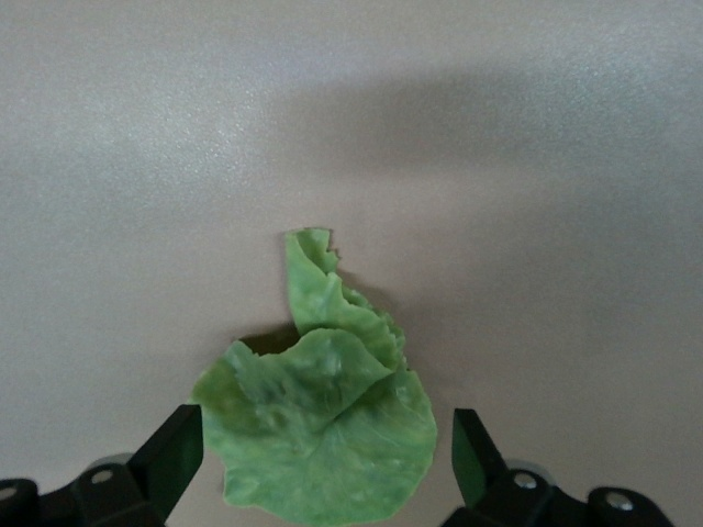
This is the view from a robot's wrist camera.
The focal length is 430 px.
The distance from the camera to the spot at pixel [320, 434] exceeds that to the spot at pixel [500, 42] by 38 millimeters.
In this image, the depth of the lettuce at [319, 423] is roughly 178 millimeters.
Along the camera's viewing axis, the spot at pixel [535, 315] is 176 millimeters out.
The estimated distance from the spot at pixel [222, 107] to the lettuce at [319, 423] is 129 millimeters.
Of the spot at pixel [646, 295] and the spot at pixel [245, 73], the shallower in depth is the spot at pixel [245, 73].
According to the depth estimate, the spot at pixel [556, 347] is 181 millimeters from the camera.
